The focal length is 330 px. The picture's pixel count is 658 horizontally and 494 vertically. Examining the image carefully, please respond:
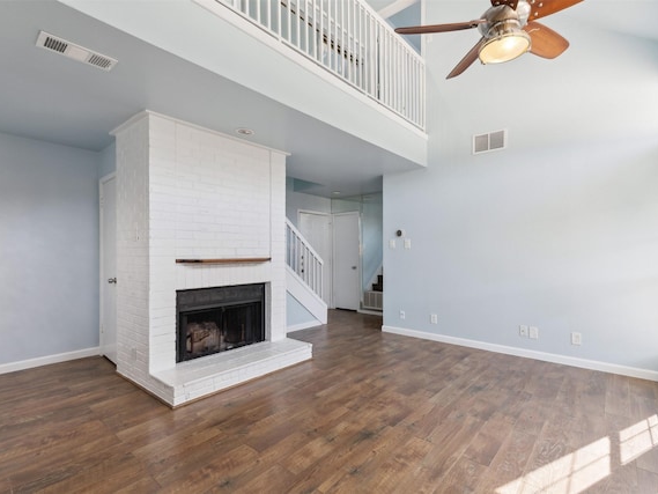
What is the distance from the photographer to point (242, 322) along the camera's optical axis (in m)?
3.92

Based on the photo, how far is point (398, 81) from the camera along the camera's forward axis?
13.9ft

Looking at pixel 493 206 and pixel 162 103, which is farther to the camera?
pixel 493 206

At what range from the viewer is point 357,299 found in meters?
6.83

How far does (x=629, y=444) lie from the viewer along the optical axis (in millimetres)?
2109

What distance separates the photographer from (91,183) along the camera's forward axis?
4.12m

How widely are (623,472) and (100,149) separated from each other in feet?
18.4

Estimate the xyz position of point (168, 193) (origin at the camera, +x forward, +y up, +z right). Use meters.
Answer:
(3.14, 0.50, -1.51)

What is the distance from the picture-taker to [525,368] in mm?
3489

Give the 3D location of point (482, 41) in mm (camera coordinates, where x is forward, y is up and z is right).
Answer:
(1990, 1277, 957)

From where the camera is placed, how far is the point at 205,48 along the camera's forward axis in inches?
85.0

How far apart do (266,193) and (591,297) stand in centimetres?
383

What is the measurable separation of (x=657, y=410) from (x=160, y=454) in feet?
12.3

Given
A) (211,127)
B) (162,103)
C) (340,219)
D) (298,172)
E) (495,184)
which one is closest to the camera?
(162,103)

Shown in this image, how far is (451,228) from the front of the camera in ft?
14.6

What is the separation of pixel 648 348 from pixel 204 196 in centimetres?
473

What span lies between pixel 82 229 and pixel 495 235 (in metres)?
5.09

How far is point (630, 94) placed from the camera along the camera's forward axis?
3248 millimetres

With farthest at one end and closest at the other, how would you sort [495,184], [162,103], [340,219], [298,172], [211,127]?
[340,219]
[298,172]
[495,184]
[211,127]
[162,103]

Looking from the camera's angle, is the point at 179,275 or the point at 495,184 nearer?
the point at 179,275

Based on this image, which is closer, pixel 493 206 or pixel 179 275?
pixel 179 275

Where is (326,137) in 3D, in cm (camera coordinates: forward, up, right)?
(344, 116, -2)

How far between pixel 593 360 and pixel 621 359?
9.3 inches
